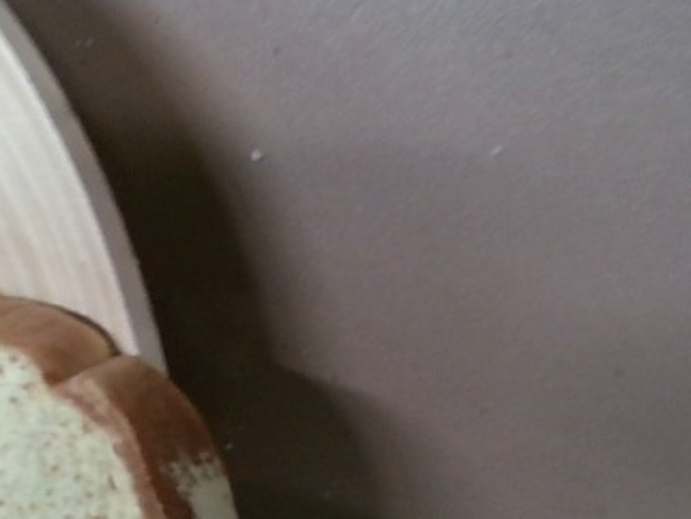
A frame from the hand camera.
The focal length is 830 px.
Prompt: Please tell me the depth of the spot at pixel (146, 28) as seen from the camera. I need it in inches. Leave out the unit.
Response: 7.7

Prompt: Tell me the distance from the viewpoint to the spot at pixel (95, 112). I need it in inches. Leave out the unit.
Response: 8.0

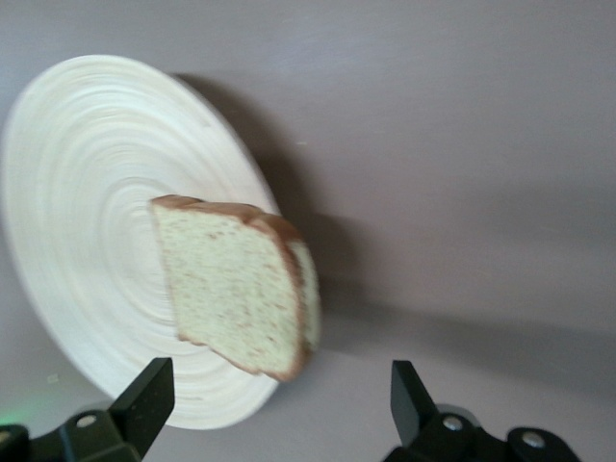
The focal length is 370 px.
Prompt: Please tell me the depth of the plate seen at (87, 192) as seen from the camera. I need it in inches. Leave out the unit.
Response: 11.8

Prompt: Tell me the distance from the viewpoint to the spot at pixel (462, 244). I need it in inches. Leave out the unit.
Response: 8.6

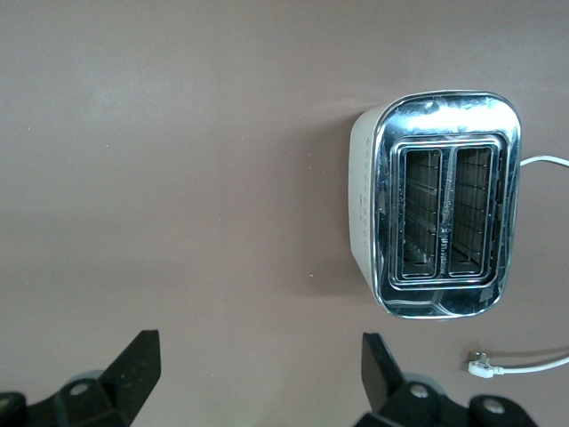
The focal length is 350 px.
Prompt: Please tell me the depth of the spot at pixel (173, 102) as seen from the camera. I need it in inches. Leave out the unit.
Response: 20.3

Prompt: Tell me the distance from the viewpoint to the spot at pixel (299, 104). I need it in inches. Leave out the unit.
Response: 20.2

